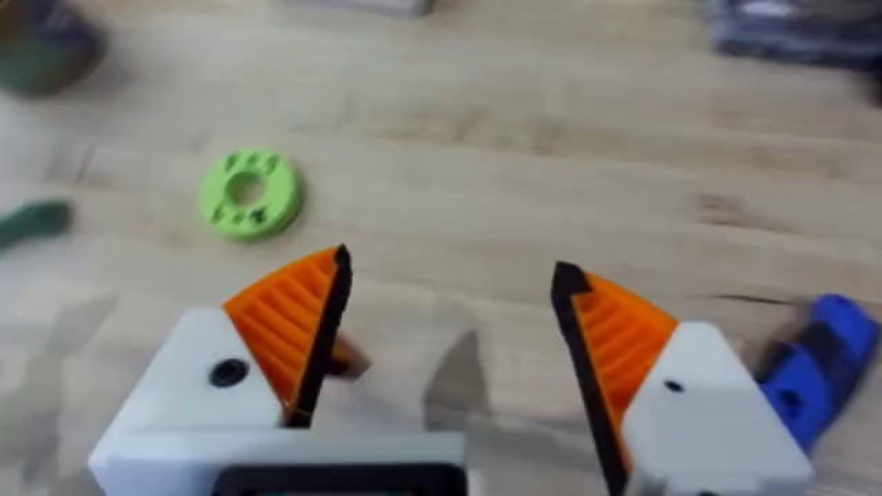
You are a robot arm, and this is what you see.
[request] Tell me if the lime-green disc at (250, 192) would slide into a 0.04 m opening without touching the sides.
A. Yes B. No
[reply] B
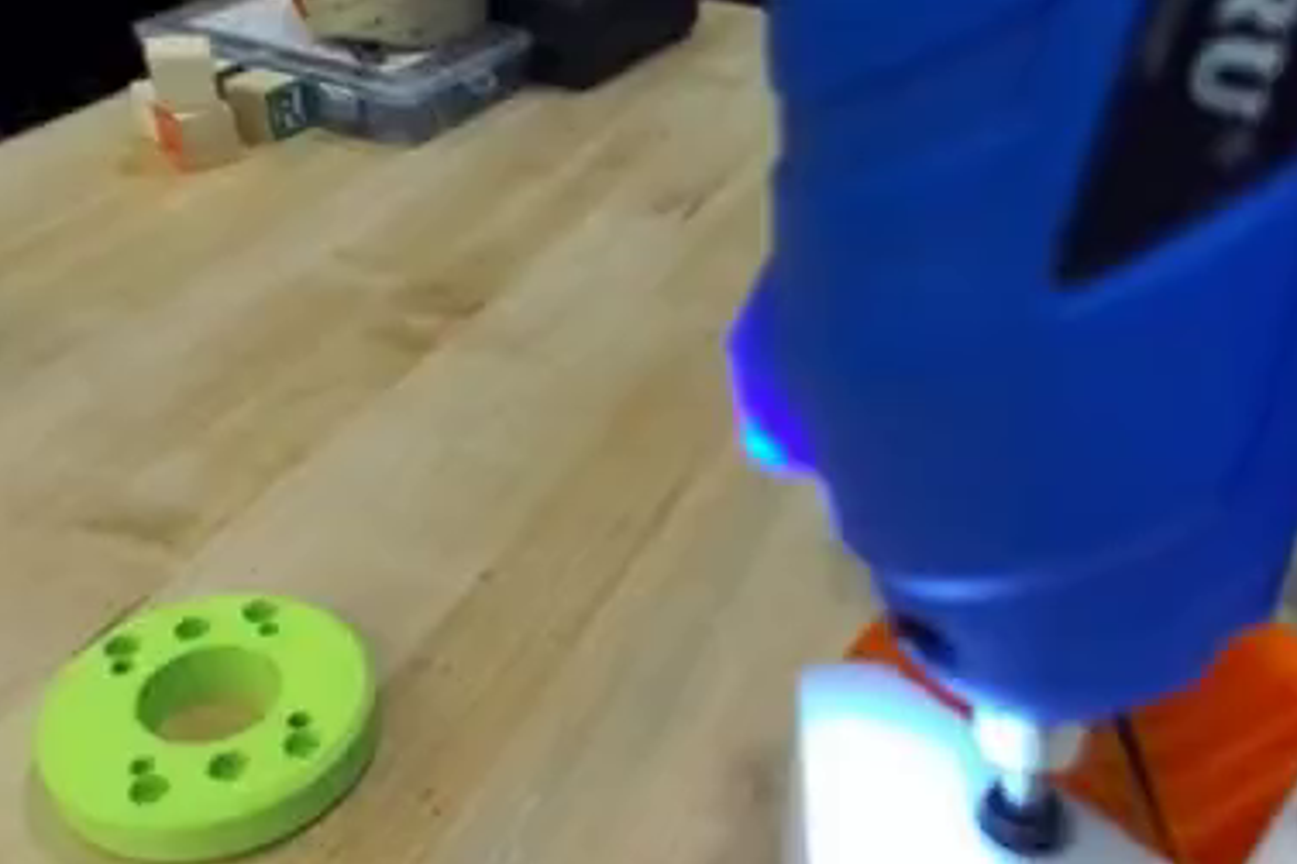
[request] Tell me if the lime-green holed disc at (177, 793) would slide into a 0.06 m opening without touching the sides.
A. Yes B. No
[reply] B
